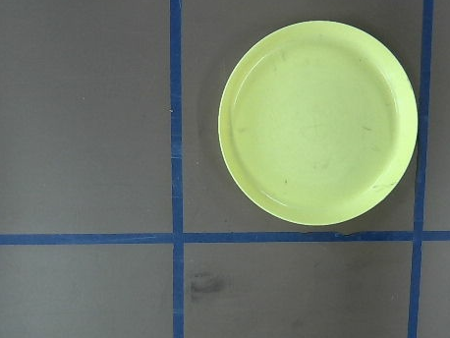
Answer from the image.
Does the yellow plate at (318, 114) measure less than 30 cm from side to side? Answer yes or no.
yes
